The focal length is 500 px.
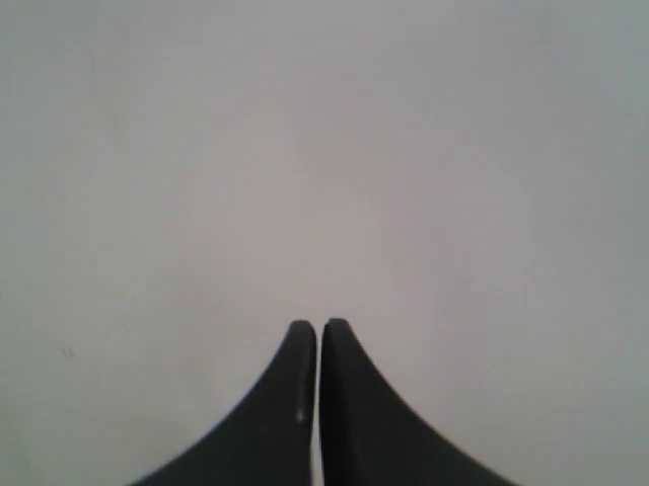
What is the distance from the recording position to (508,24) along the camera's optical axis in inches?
20.23

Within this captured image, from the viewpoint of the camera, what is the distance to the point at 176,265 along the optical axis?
2.048ft

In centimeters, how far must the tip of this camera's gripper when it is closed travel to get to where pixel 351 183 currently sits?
45.8

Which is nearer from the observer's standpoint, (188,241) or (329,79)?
(329,79)

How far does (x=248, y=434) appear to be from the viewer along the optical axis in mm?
71

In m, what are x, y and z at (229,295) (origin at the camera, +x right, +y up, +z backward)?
(-0.114, -0.089, -0.613)

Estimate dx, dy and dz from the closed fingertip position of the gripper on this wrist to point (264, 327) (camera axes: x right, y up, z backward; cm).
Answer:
(-7.1, -9.6, -48.8)

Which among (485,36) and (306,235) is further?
(306,235)

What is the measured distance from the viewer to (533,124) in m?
0.525

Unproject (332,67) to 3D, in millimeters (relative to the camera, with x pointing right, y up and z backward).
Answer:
(10, 172, -555)

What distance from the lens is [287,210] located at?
58.8 cm

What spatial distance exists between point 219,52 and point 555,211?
1.351 ft

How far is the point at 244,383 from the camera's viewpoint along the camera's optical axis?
2.043ft

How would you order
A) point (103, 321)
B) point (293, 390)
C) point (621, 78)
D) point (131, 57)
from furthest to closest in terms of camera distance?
point (103, 321) > point (131, 57) > point (621, 78) > point (293, 390)

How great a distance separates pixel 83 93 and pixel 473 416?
602 mm

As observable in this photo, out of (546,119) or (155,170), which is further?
(155,170)

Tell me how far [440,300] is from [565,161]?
19.7 cm

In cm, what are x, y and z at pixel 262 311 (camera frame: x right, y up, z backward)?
(-7.4, -10.8, -60.6)

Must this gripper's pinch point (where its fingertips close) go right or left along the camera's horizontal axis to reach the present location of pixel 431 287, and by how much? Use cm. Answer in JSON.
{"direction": "right", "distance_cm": 12.3}

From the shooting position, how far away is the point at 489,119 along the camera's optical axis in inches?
20.96

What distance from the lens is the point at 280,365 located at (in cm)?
9.3

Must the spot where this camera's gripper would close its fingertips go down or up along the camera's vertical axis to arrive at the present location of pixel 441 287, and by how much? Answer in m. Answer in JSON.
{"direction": "down", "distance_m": 0.041}

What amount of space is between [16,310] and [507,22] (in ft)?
2.291

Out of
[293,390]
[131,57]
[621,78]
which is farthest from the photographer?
[131,57]

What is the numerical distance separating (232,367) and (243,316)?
68 millimetres

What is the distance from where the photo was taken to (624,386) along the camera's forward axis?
537 mm

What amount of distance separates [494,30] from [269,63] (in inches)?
9.55
